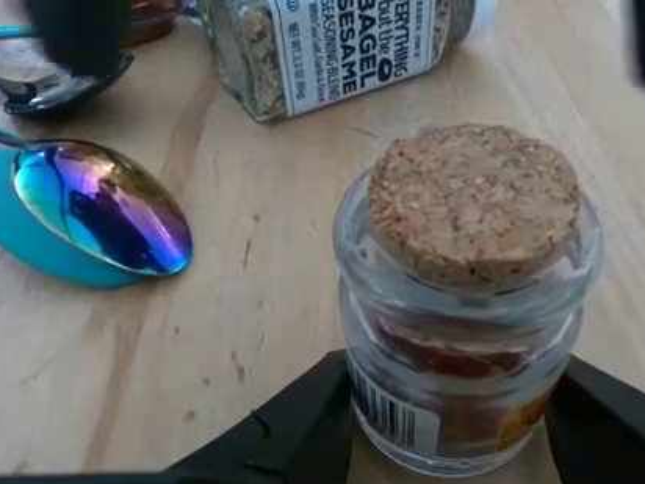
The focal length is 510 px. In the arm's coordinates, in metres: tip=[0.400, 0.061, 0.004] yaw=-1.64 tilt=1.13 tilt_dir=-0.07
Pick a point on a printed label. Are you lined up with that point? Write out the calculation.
Printed label: at (354, 44)
Spot straight below the gripper: (445, 369)
Error right in the picture ≈ -0.026 m
Error up in the picture ≈ 0.117 m
Picture right, in the arm's axes = (cos(yaw), sin(yaw)) = (cos(-1.64), sin(-1.64)) = (-0.069, -0.998)
Picture up, in the arm's axes = (-sin(yaw), cos(yaw)) = (0.998, -0.069)
Move = error right × picture right + error up × picture up = -0.026 × (-0.069, -0.998) + 0.117 × (0.998, -0.069) = (0.119, 0.018) m
Goal = tip + move = (0.400, 0.061) + (0.119, 0.018) = (0.519, 0.079) m
Length of the move = √(0.119² + 0.018²) = 0.120 m
Lined up (within 0.02 m)? 0.120 ≥ 0.02, so no
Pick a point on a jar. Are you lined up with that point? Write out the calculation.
Jar: at (462, 329)
Spot straight below the gripper: (445, 369)
Error right in the picture ≈ -0.002 m
Error up in the picture ≈ -0.017 m (as if seen from straight overhead; perspective puts the point's pixel above the landing spot)
Picture right, in the arm's axes = (cos(yaw), sin(yaw)) = (cos(-1.64), sin(-1.64)) = (-0.069, -0.998)
Picture up, in the arm's axes = (-sin(yaw), cos(yaw)) = (0.998, -0.069)
Move = error right × picture right + error up × picture up = -0.002 × (-0.069, -0.998) + (-0.017) × (0.998, -0.069) = (-0.017, 0.003) m
Goal = tip + move = (0.400, 0.061) + (-0.017, 0.003) = (0.383, 0.064) m
Length of the move = √((-0.017)² + 0.003²) = 0.017 m
Lined up (within 0.02 m)? 0.017 < 0.02, so yes
